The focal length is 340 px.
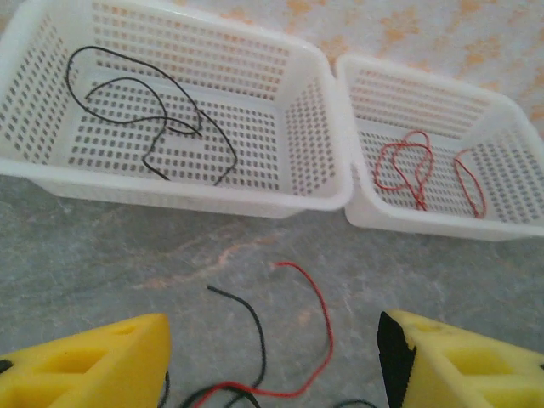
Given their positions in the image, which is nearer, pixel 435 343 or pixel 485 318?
pixel 435 343

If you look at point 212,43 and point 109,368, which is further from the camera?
point 212,43

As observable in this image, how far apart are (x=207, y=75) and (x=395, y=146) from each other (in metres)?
0.32

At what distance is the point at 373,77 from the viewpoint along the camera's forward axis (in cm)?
50.1

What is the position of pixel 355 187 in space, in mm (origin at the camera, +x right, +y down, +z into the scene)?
(97, -19, 370)

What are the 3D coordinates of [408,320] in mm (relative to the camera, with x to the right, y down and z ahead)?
(35, 29, 83)

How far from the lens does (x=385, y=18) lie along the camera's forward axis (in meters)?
0.44

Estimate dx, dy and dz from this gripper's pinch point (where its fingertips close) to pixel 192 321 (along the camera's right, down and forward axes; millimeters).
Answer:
(-78, 85, 247)

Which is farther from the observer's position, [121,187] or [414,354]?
[121,187]

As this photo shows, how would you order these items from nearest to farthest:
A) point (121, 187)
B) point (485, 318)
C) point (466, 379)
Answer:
point (466, 379)
point (121, 187)
point (485, 318)

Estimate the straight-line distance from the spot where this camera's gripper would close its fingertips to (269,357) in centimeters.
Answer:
28.1

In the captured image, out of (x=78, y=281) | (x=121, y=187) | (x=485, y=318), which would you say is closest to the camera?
(x=121, y=187)

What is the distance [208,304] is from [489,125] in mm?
555

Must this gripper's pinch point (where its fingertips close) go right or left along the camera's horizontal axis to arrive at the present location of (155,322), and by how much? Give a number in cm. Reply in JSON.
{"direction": "left", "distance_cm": 3.0}

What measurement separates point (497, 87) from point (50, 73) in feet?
2.14

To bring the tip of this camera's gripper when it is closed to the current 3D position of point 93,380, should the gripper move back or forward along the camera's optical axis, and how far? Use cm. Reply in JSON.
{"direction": "back", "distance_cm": 3.4}

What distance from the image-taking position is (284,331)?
14.32 inches

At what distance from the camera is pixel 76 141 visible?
395 millimetres

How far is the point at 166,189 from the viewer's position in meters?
0.28

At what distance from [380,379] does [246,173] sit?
0.950ft

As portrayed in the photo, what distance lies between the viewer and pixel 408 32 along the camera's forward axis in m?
0.46

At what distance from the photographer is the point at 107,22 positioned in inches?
15.95

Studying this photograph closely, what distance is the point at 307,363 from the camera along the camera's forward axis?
354mm

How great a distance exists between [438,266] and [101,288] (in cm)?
43.2

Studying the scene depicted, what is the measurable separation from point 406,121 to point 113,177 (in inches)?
19.11

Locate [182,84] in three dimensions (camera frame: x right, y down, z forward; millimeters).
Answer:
(-122, -171, 473)

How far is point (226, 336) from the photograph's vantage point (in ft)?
1.13
